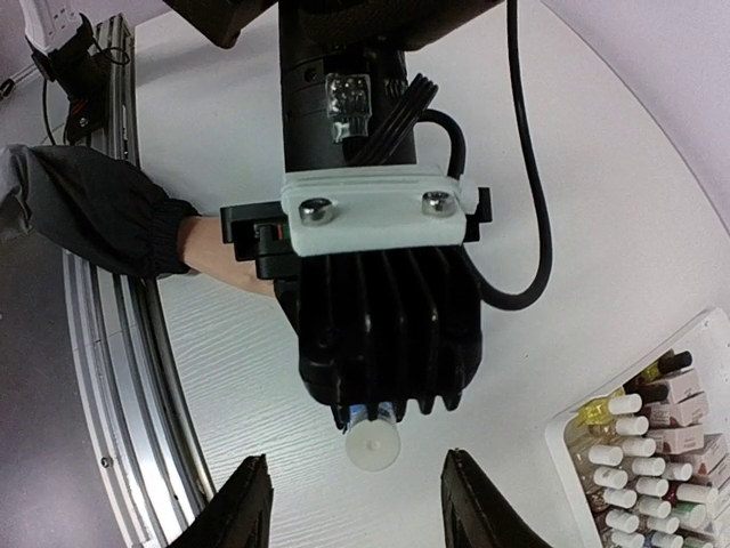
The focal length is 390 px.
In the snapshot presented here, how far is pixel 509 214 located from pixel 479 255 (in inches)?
2.41

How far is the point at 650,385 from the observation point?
11.11 inches

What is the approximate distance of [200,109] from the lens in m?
0.45

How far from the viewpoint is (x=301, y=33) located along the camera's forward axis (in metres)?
0.14

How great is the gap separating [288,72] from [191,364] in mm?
288

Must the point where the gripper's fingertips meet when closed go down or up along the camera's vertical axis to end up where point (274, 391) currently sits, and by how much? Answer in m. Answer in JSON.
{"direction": "down", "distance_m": 0.051}

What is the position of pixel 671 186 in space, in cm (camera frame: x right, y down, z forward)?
(42.6, -12.0, 40.4)

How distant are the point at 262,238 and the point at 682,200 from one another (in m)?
0.55

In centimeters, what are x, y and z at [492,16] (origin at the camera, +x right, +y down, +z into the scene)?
(22.0, -41.9, 51.6)

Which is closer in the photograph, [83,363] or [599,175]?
[83,363]

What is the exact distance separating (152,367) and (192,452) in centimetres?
9.0

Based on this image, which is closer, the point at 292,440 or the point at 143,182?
the point at 292,440

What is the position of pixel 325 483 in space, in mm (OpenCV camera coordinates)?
(-27, 179, 305)

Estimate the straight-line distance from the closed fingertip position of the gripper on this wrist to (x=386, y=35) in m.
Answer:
0.14

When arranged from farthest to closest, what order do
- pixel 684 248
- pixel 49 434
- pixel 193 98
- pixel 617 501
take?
pixel 193 98 → pixel 684 248 → pixel 49 434 → pixel 617 501

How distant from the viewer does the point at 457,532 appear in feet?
0.26

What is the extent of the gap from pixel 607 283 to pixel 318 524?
0.37 meters

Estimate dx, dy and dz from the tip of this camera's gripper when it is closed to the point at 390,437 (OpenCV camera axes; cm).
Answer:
(1.0, -0.6, 1.1)

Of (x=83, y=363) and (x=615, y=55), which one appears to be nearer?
(x=83, y=363)

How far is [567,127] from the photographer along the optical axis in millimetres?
433

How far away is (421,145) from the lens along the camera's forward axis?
16.55 inches

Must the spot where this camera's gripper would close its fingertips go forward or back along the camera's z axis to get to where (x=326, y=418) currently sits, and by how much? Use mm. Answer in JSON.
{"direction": "forward", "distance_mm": 232}

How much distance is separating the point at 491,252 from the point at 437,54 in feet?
0.99

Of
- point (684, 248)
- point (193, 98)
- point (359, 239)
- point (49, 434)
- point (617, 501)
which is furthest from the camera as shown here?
point (193, 98)

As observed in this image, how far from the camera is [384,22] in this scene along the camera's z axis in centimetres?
10.8

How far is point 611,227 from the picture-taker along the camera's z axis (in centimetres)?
38.3

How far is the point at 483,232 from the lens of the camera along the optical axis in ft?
1.25
